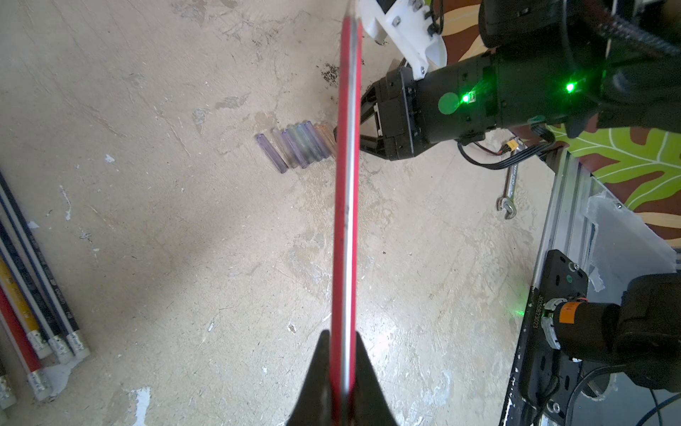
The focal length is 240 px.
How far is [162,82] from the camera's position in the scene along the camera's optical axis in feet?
0.834

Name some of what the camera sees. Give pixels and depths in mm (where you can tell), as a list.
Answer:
- red pencil [346, 185]
- metal frame rail [564, 221]: 389 mm
- wrench [508, 192]: 364 mm

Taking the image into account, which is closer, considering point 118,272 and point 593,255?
point 118,272

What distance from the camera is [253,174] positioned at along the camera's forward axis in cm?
25.7

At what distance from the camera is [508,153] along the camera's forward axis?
393mm

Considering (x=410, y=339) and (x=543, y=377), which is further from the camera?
(x=543, y=377)

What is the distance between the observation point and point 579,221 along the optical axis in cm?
39.8

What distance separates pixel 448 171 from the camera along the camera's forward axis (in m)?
0.342

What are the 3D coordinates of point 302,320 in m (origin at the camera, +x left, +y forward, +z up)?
(0.035, 0.233, -0.100)

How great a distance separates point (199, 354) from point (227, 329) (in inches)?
1.02

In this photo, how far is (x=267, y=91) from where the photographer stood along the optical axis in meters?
0.289

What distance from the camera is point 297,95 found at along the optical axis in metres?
0.301

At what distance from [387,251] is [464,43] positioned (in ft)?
1.246

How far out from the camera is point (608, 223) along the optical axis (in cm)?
41.2

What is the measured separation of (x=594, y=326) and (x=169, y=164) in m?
0.481

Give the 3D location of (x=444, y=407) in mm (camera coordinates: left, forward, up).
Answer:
(-111, 251, -194)

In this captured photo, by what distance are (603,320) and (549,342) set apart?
0.207 ft
